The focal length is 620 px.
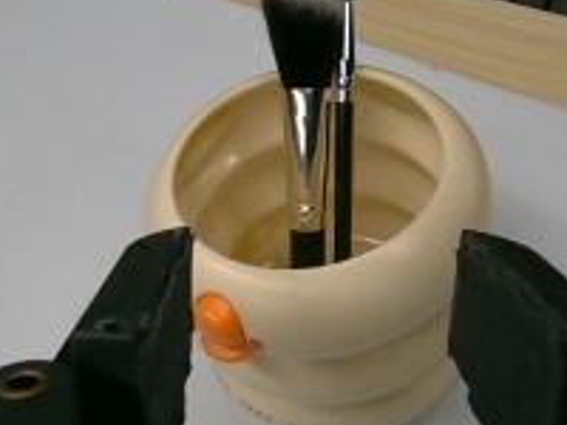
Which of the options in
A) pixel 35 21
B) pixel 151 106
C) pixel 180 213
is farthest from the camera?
pixel 35 21

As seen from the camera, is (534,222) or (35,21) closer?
(534,222)

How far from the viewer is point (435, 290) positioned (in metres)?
0.16

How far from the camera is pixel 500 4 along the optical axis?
401 millimetres

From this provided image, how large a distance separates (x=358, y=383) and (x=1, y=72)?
35.2cm

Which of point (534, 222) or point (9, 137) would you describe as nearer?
point (534, 222)

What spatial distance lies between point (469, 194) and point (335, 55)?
59 mm

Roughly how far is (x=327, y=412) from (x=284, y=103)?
0.327 feet

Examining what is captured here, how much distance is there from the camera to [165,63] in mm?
386

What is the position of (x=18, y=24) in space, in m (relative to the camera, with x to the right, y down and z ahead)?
(-0.196, -0.139, 0.451)

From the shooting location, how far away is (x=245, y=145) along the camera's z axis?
0.22m

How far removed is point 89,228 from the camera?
31.1 cm

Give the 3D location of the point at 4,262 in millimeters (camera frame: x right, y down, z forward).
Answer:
(-142, 25, 307)

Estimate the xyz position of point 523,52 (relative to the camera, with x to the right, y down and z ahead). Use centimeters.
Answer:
(14.0, -9.4, 36.9)

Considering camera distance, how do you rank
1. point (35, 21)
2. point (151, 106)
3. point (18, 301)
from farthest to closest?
point (35, 21)
point (151, 106)
point (18, 301)

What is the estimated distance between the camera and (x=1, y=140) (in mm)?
370

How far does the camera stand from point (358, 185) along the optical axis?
0.24 m

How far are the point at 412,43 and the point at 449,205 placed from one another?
25.5 centimetres

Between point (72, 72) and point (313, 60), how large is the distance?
0.26 metres

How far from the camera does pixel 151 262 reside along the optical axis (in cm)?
8.8

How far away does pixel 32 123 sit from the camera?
0.38 m

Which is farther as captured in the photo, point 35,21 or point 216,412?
point 35,21

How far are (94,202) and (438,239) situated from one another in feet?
0.70
